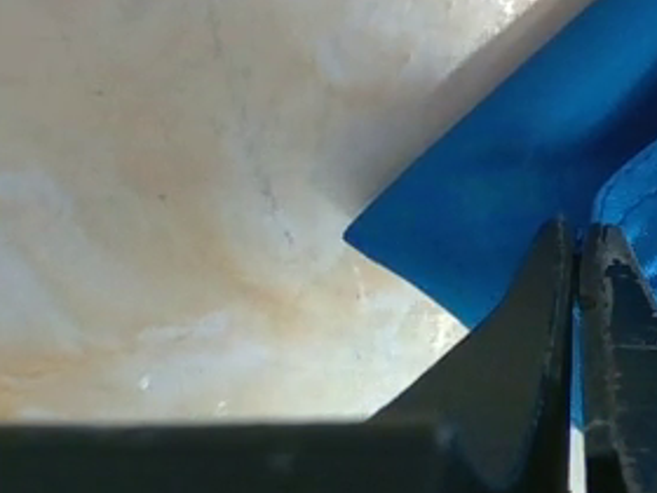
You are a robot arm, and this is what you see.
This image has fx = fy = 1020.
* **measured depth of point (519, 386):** 0.09 metres
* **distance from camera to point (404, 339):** 0.18 metres
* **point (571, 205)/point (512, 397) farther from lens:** point (571, 205)
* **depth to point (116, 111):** 0.15 metres
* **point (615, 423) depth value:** 0.08 metres
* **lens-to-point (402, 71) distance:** 0.15 metres
